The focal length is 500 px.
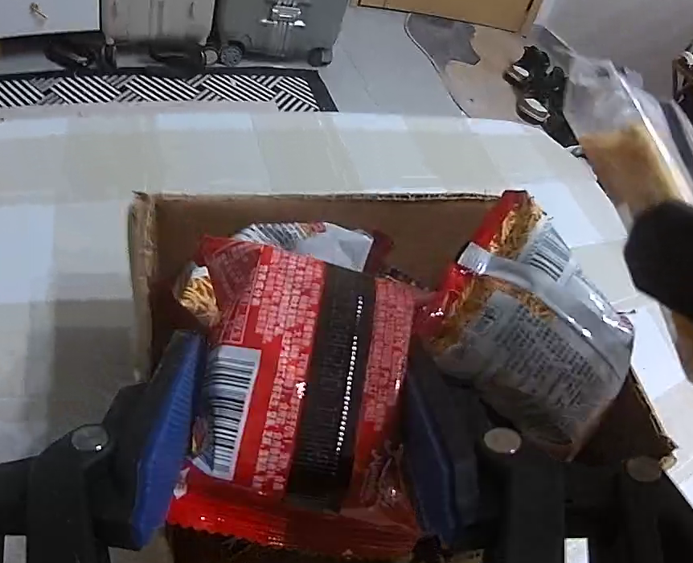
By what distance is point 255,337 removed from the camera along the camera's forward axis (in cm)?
10.8

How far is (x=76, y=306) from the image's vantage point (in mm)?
272

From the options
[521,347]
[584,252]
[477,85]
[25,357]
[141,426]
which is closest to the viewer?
[141,426]

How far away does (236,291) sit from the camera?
0.116 meters

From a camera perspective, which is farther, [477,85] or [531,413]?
[477,85]

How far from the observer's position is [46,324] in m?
0.258

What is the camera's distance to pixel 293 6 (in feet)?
3.819

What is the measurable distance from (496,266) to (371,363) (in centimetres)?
4.1

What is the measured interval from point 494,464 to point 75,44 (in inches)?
60.82

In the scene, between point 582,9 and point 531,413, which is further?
point 582,9

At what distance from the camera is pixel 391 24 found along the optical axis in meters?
2.102

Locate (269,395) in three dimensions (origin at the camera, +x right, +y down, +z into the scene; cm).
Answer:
(-1.6, 2.5, 10.3)

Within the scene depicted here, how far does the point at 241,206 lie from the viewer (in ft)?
0.690

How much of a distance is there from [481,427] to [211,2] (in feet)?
4.352

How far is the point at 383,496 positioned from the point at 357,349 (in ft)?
0.113

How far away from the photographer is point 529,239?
0.127 m

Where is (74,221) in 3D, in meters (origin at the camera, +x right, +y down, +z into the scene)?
(-0.191, -0.039, 0.306)

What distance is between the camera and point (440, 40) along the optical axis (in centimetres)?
216.6

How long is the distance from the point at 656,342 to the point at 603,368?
0.381 metres

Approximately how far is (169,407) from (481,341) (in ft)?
0.249

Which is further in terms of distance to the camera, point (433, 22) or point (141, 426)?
point (433, 22)

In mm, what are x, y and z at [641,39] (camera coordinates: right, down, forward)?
(1611, -1209, 2037)

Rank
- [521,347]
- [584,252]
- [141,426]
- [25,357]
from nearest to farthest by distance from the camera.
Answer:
[141,426], [521,347], [25,357], [584,252]
